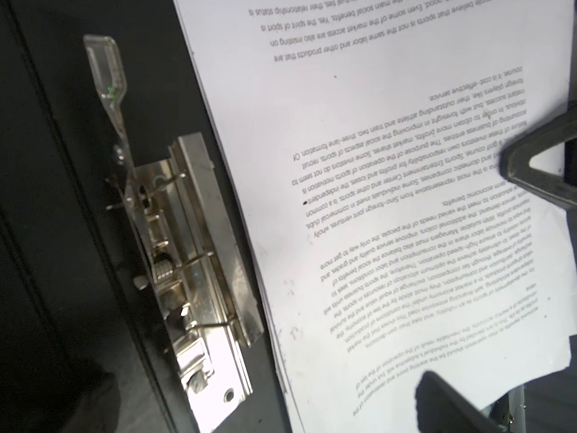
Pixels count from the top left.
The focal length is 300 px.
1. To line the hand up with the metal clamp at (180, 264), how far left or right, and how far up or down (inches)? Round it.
1 inch to the left, 1 inch up
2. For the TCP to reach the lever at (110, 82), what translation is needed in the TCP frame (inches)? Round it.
2 inches to the left, 3 inches up, 2 inches forward
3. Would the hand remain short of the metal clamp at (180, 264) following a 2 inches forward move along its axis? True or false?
False
